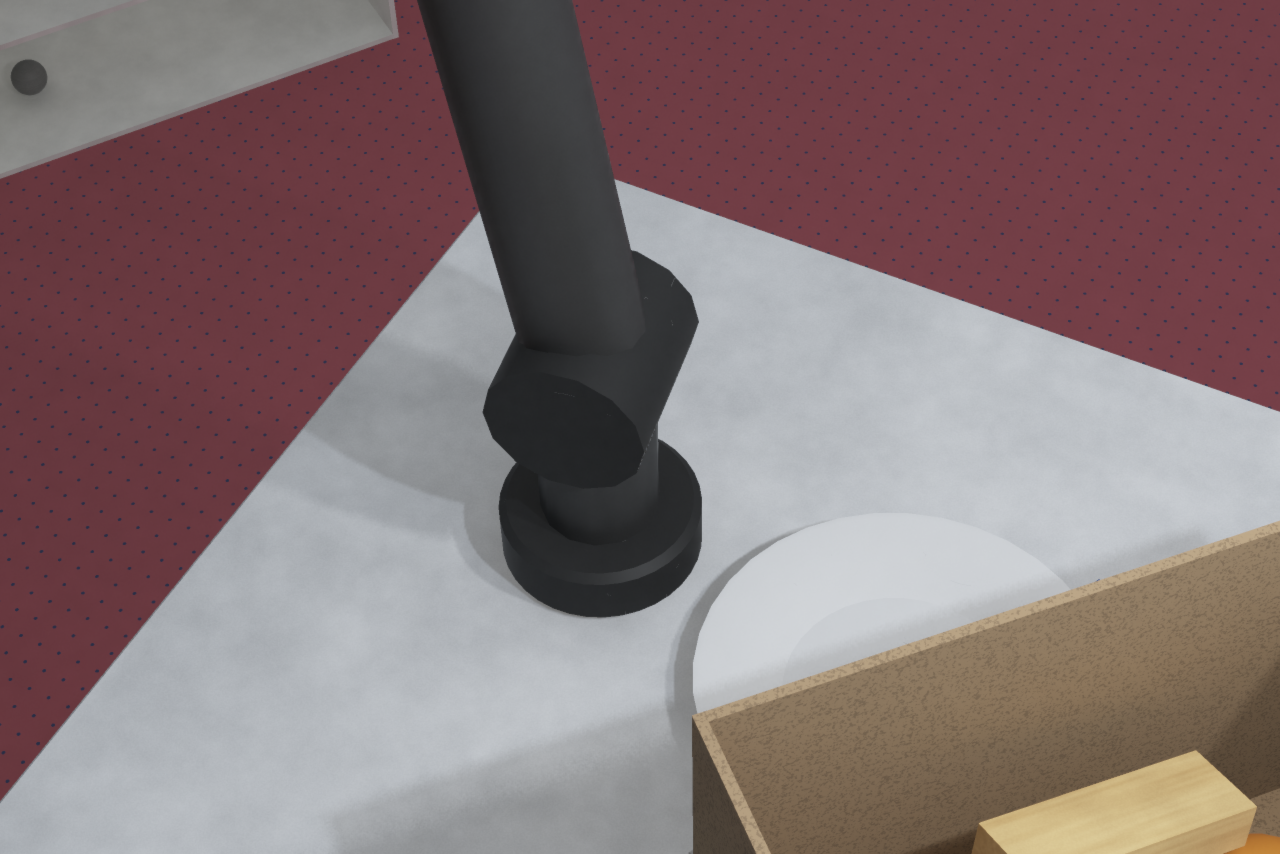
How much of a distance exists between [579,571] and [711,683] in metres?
0.085

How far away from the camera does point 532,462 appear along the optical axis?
1.055 m

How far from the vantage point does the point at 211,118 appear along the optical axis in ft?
8.909

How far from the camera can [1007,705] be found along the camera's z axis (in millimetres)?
897

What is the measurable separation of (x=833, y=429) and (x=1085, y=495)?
13.6 cm

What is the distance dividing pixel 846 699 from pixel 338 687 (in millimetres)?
340

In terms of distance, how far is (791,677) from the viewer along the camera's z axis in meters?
1.095

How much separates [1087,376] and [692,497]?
0.243 m

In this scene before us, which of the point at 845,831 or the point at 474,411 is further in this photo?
the point at 474,411

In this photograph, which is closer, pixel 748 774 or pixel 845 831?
pixel 748 774

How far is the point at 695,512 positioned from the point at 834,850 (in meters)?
0.238

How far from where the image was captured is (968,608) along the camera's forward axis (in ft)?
3.666

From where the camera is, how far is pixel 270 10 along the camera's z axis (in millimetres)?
2834

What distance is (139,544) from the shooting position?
7.538 feet

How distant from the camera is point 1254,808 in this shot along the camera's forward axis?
0.904 m

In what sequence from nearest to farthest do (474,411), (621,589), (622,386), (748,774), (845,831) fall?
(748,774)
(845,831)
(622,386)
(621,589)
(474,411)

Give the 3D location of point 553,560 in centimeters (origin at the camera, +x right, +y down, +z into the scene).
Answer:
(-4.2, 6.5, 110.6)

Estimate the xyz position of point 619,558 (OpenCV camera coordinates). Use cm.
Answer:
(-1.0, 6.4, 110.6)

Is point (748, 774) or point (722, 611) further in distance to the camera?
point (722, 611)

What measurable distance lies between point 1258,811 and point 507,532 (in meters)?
0.380

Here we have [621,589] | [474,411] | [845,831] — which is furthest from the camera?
[474,411]

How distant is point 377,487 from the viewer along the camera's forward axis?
1.183m

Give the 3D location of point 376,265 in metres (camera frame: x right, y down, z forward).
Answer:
(-0.297, -0.182, 2.548)
